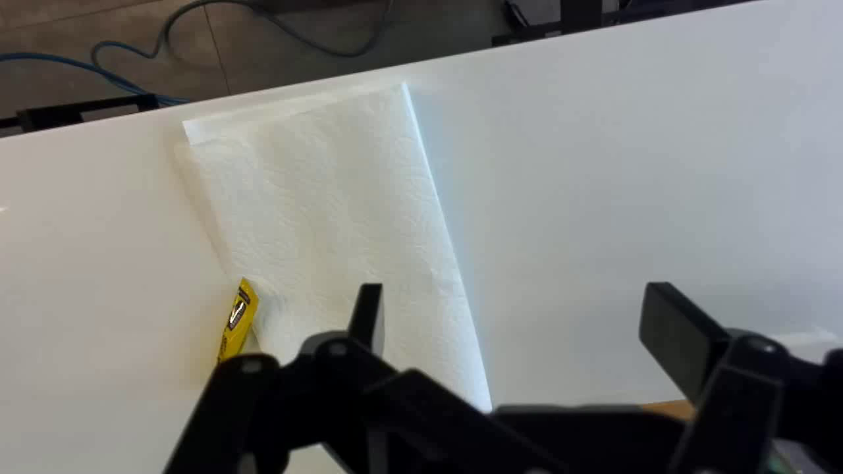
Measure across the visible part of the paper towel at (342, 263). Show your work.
True span ~ 15.5 cm
Endpoints: (259, 288), (447, 234)
Span in pixels = sqrt((447 - 259)**2 + (288 - 234)**2) = 196 px
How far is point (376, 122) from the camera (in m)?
0.321
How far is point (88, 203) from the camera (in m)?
0.358
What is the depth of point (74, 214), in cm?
36.1
